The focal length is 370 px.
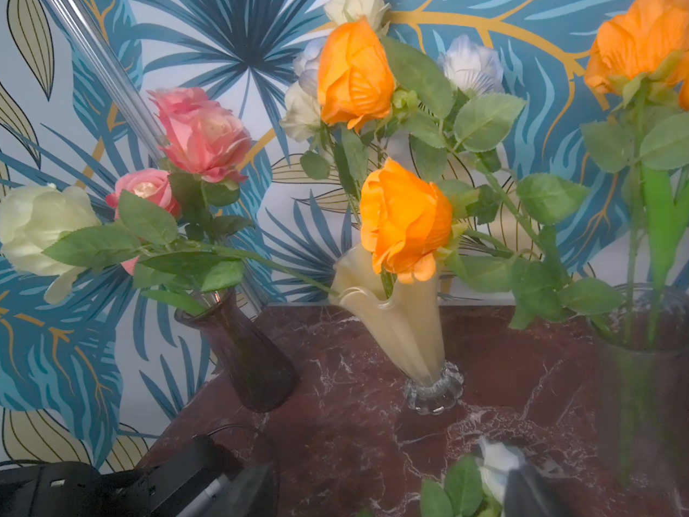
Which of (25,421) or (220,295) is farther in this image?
(25,421)

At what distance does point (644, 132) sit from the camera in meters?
0.263

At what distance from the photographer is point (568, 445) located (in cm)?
39.5

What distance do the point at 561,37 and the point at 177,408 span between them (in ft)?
3.021

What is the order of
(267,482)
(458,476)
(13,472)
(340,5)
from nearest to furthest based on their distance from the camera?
1. (267,482)
2. (13,472)
3. (458,476)
4. (340,5)

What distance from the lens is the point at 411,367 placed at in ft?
1.567

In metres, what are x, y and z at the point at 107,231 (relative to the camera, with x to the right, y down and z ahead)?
(-0.186, -0.020, 0.319)

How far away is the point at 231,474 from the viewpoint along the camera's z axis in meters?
0.316

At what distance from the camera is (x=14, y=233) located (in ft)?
0.987

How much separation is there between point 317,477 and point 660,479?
0.403m

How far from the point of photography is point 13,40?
0.664m

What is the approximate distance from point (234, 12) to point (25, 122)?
0.383m

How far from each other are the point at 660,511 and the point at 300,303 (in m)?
0.721

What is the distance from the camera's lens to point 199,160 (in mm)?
365

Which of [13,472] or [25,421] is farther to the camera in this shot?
[25,421]

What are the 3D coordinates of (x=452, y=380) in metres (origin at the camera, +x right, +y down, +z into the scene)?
(0.160, 0.166, 0.515)

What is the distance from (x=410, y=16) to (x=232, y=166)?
30.5 centimetres

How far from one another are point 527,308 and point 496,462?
244 millimetres

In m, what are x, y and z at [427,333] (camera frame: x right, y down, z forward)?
(0.104, 0.086, 0.440)

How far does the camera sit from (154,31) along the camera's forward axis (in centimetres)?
68.5

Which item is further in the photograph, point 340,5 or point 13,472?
point 340,5

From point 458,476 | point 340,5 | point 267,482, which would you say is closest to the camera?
point 267,482

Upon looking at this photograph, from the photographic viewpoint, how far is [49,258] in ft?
1.016
